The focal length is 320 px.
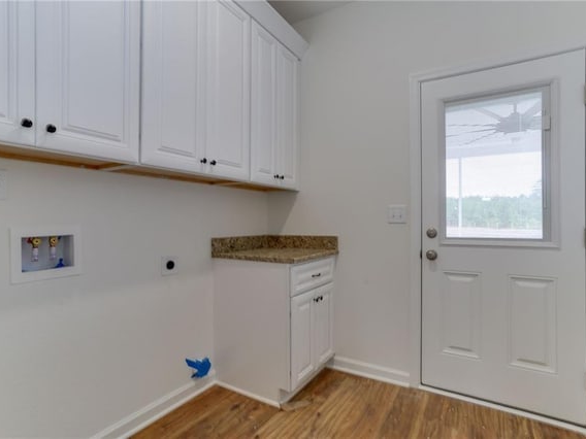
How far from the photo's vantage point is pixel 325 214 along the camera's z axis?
248 centimetres

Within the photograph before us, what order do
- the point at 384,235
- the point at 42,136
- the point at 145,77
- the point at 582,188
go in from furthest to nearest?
1. the point at 384,235
2. the point at 582,188
3. the point at 145,77
4. the point at 42,136

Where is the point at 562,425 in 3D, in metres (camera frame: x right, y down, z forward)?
(1.45, 1.11, 1.76)

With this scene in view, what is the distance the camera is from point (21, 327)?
1.25 metres

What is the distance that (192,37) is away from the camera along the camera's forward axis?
1.62 m

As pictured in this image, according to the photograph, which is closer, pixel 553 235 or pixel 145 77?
pixel 145 77

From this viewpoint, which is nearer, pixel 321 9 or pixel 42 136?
pixel 42 136

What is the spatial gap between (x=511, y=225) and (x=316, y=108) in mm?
1546

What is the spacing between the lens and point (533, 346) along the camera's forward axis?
6.04ft

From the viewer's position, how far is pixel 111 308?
1.56 metres

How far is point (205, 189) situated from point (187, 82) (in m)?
0.72

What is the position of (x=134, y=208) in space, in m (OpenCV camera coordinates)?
(-0.84, -0.06, 1.67)

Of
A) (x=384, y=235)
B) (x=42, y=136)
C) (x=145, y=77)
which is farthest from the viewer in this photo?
(x=384, y=235)

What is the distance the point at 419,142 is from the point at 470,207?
0.52 meters

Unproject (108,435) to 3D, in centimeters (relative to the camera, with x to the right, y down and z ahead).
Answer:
(-90, 106, 154)

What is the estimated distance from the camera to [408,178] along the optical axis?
2155mm

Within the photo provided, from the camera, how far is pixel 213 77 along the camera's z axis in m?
1.75

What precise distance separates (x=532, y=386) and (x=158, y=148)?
2.39 meters

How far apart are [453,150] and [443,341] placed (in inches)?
48.1

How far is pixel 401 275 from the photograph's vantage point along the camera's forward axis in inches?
86.1

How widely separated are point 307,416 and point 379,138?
1.83 meters

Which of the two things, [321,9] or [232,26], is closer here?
[232,26]

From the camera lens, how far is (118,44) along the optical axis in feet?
4.23
